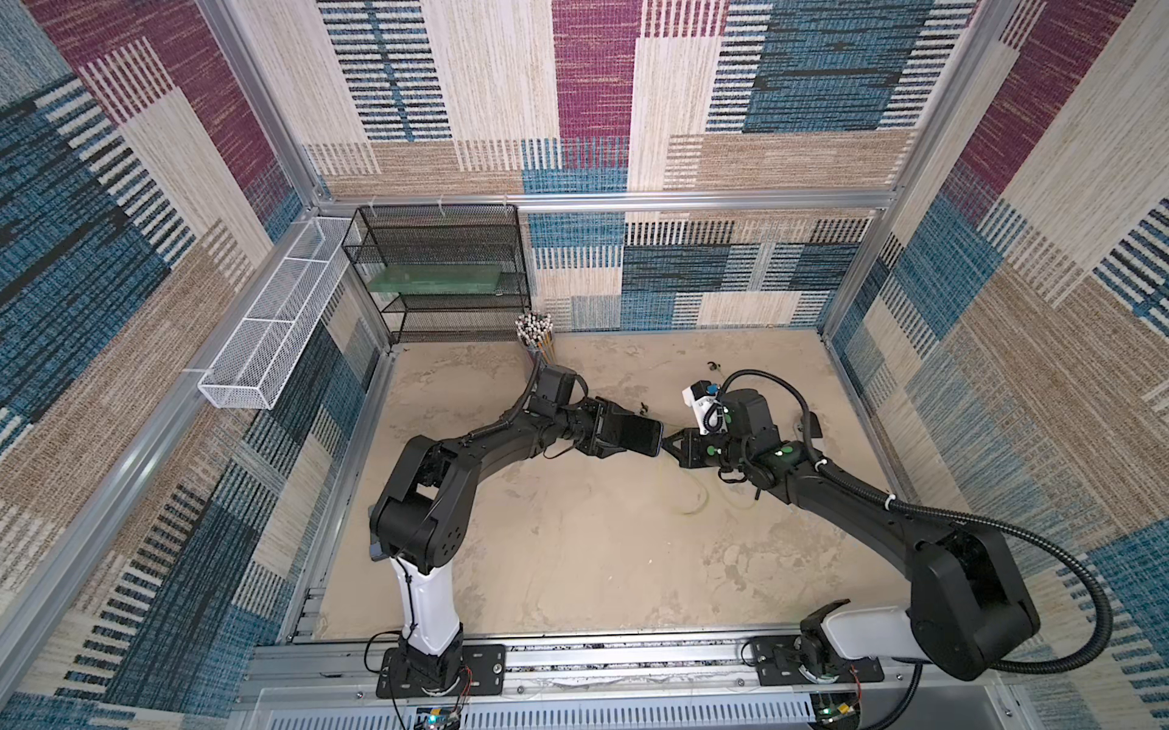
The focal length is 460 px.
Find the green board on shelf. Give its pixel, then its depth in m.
(387, 278), 1.040 m
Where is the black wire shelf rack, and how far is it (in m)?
(452, 272), 1.085 m
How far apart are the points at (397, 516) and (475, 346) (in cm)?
74.5
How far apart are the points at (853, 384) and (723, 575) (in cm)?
63.8
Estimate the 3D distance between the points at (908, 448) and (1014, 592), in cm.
60.5
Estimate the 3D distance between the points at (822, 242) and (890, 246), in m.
0.135
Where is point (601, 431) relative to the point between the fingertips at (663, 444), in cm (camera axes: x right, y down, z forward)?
-11.5, -2.8, -2.3
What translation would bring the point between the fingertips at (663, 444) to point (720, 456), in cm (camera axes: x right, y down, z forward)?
7.1, 0.2, -12.5
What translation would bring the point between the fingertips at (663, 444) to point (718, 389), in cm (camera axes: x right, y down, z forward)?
8.0, -10.5, -7.9
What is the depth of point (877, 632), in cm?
55.6
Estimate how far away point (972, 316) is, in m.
0.797
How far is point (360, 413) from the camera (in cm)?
113.9
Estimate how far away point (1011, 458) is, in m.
0.734
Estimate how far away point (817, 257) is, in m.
1.103
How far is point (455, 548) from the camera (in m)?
0.534
